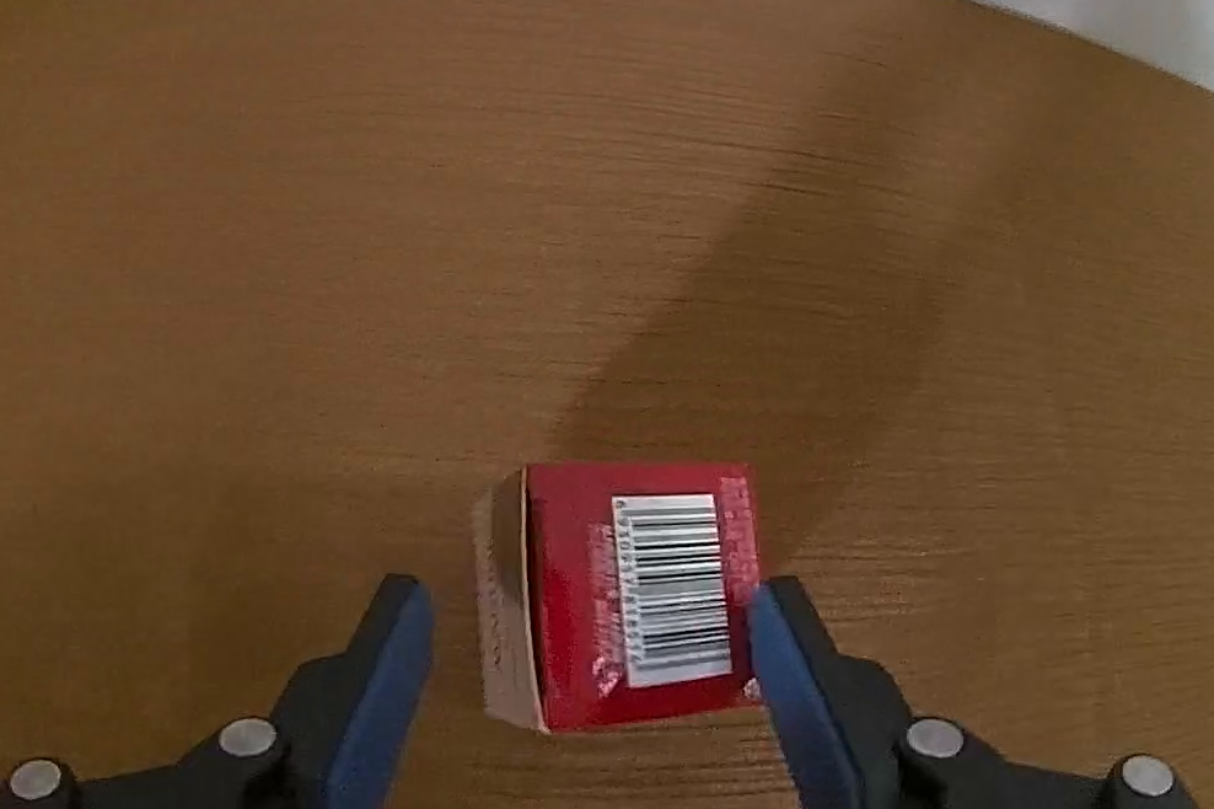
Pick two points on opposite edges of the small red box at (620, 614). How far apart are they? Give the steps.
True size ≈ 3.7 cm
Edges: (612, 464), (626, 721)
Size in the image = √((626 - 612)² + (721 - 464)²) = 257 px
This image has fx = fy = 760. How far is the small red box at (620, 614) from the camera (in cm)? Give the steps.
Depth = focal length · true size / size in the image = 760 · 3.7 / 257 = 10.9 cm
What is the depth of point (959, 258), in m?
0.17
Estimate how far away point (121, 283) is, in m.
0.15
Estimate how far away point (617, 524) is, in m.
0.11
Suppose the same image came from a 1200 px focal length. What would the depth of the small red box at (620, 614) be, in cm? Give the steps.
Depth = focal length · true size / size in the image = 1200 · 3.7 / 257 = 17.3 cm
